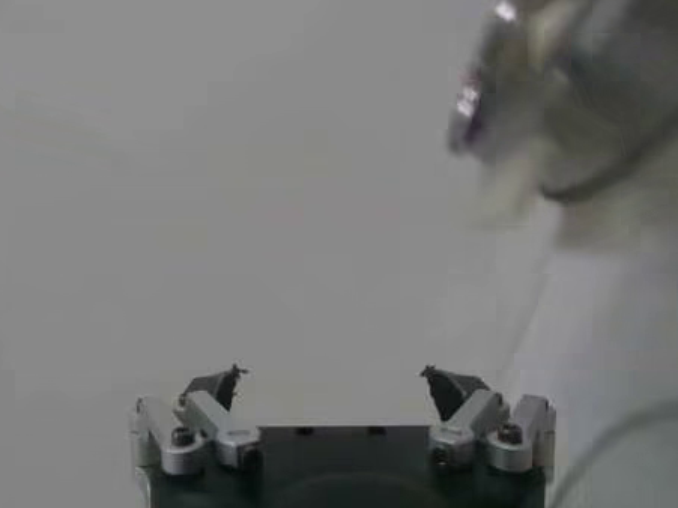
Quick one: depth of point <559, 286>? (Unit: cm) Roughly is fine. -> approximately 56 centimeters
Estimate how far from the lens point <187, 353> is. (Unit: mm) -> approximately 603 millimeters
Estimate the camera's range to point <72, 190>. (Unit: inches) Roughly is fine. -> approximately 23 inches
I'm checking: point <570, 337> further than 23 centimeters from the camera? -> yes
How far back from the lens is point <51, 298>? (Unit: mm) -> approximately 581 millimeters
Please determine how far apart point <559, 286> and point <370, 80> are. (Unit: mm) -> approximately 354 millimeters
